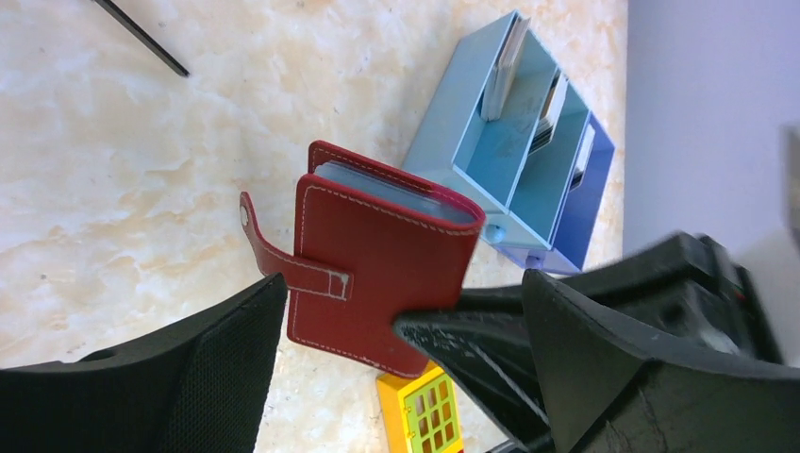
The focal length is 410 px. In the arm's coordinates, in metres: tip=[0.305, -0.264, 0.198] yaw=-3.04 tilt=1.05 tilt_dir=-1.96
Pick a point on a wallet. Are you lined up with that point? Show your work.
Wallet: at (387, 228)
Spot straight below the gripper: (365, 272)
Offset right in the picture ≈ -0.001 m
Offset up in the picture ≈ 0.018 m
Picture right, in the arm's axes = (cos(yaw), sin(yaw)) = (cos(-3.04), sin(-3.04)) = (-0.995, -0.101)
Picture up, in the arm's axes = (-sin(yaw), cos(yaw)) = (0.101, -0.995)
Move = offset right × picture right + offset up × picture up = -0.001 × (-0.995, -0.101) + 0.018 × (0.101, -0.995) = (0.003, -0.018) m
Target = tip + move = (0.305, -0.264) + (0.003, -0.018) = (0.308, -0.282) m
Length of the move = √(0.003² + (-0.018)²) = 0.018 m
Lined up (within 0.02 m)? 0.018 < 0.02, so yes
